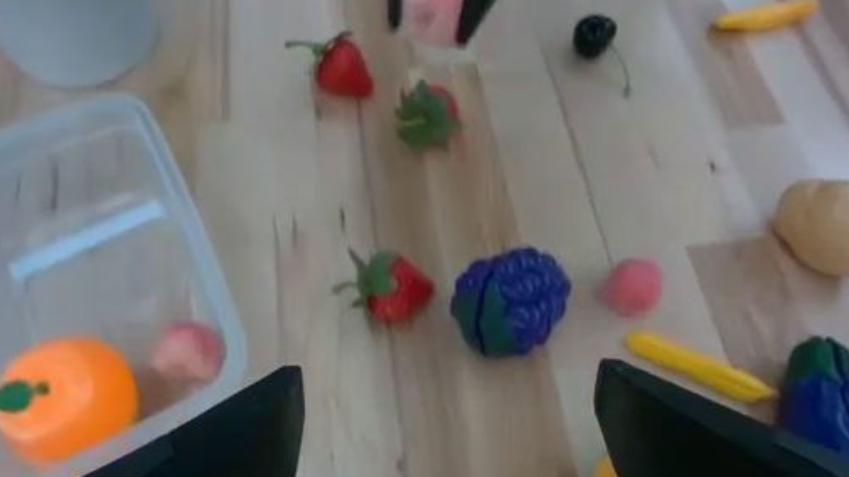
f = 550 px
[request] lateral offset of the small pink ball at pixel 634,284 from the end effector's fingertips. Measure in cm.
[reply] Right by 10.3 cm
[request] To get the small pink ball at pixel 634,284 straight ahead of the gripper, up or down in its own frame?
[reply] Down
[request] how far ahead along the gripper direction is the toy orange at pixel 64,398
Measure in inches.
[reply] Around 3.4 in
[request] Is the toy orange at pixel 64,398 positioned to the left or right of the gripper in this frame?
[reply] Left
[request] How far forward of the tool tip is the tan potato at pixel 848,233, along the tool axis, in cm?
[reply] Around 15.8 cm
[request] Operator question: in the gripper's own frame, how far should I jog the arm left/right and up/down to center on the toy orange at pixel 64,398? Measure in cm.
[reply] Left by 13.9 cm, then down by 5.5 cm
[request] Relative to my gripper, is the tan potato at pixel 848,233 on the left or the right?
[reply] Right
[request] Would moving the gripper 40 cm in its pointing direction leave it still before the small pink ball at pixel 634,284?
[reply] No
